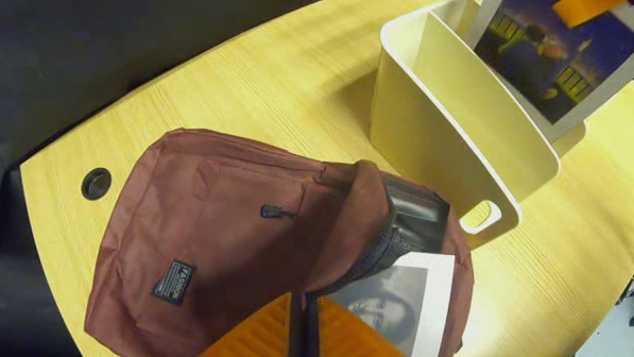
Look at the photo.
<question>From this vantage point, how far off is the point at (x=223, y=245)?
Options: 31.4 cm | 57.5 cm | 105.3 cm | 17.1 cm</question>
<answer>31.4 cm</answer>
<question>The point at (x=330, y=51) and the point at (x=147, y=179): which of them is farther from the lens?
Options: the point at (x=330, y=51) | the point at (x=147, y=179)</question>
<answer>the point at (x=330, y=51)</answer>
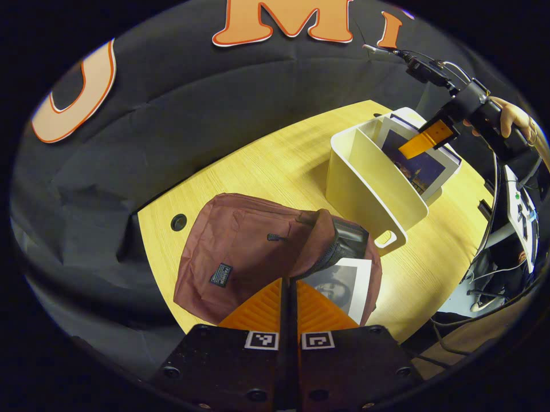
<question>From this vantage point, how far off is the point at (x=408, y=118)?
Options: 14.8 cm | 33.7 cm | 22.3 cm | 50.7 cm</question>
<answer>33.7 cm</answer>
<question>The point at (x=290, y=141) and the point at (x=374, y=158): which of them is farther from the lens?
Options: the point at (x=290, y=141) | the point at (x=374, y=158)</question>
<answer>the point at (x=290, y=141)</answer>
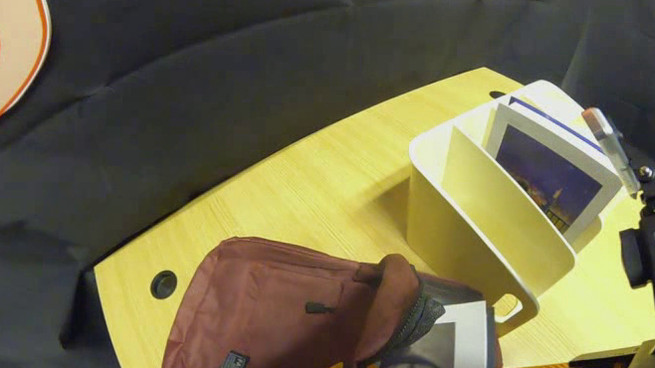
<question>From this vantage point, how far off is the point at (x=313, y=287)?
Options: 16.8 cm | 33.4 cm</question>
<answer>33.4 cm</answer>
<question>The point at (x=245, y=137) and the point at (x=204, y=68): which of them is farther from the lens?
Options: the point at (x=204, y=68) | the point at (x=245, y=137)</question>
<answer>the point at (x=245, y=137)</answer>
